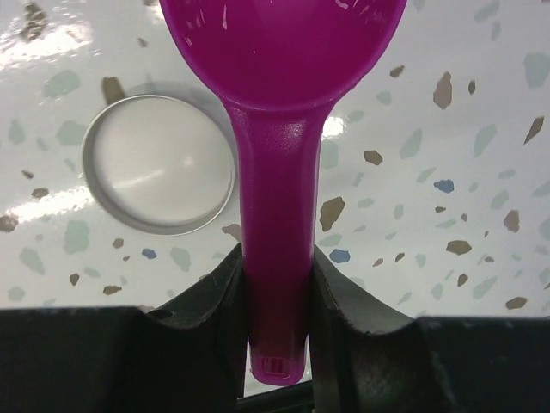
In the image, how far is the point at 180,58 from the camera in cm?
17.9

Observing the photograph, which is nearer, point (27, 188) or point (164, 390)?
point (164, 390)

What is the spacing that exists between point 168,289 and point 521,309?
297 mm

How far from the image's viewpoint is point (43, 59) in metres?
0.173

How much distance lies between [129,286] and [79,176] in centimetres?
8.4

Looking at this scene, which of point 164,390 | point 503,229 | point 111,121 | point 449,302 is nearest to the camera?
point 164,390

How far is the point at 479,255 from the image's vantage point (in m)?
0.261

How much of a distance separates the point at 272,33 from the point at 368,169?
157 millimetres

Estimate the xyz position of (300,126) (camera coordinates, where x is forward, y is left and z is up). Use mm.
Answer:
(84, -5, 21)

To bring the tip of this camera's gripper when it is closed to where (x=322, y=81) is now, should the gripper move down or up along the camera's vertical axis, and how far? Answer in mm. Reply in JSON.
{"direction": "up", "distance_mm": 47}

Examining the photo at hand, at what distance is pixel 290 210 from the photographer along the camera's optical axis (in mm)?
98

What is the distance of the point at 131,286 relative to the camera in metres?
0.239

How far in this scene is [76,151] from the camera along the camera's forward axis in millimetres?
194

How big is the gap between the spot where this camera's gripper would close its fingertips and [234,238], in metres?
0.087

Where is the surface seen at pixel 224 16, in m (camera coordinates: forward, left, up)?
(0.073, 0.012, 0.043)

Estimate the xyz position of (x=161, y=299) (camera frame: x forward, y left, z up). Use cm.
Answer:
(24.7, 8.8, -6.4)

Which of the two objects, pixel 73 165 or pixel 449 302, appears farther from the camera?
pixel 449 302

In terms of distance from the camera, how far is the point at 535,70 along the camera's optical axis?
0.203 metres

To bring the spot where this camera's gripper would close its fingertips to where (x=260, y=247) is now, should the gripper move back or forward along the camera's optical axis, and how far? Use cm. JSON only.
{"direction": "back", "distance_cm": 4.5}

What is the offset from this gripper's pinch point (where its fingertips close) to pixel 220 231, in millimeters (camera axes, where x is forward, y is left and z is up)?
(78, 40, 5)

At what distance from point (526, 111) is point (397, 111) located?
87mm

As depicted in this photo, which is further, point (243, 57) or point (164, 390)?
point (243, 57)

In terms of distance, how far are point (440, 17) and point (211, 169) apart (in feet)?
0.509

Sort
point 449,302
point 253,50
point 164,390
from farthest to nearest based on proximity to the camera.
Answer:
1. point 449,302
2. point 253,50
3. point 164,390

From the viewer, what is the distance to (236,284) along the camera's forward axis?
0.324 ft

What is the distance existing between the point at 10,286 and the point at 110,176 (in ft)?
0.367

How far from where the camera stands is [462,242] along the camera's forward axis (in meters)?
0.254
